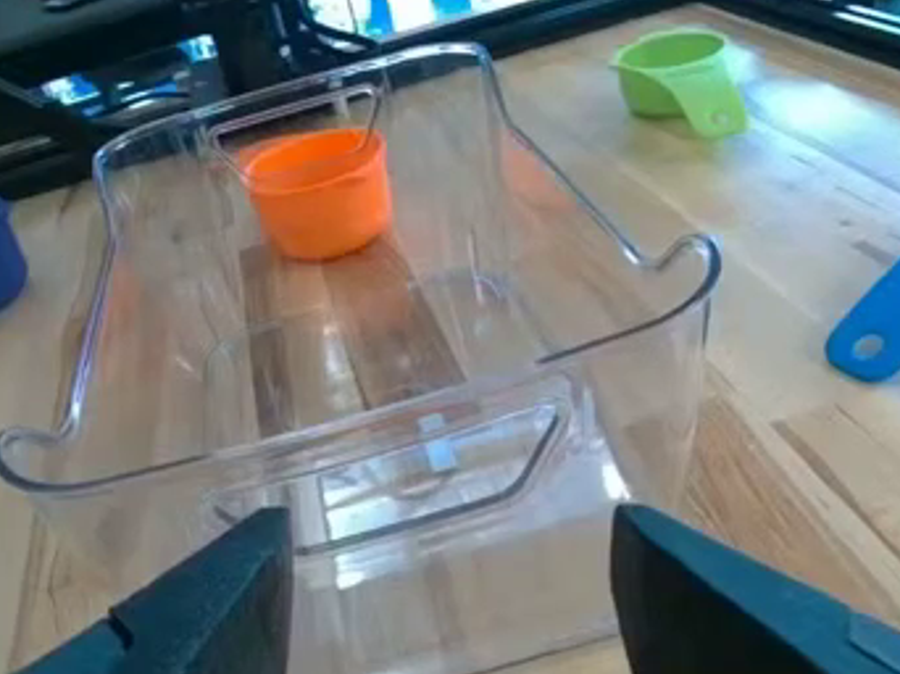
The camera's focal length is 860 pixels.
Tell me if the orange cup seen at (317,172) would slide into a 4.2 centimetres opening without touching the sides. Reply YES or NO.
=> NO
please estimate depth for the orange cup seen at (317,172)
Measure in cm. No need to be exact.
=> Somewhere near 48 centimetres.
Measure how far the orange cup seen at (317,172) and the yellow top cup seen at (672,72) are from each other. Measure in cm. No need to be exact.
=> Best guess: 21 centimetres.
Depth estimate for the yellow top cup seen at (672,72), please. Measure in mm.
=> The depth is 487 millimetres.
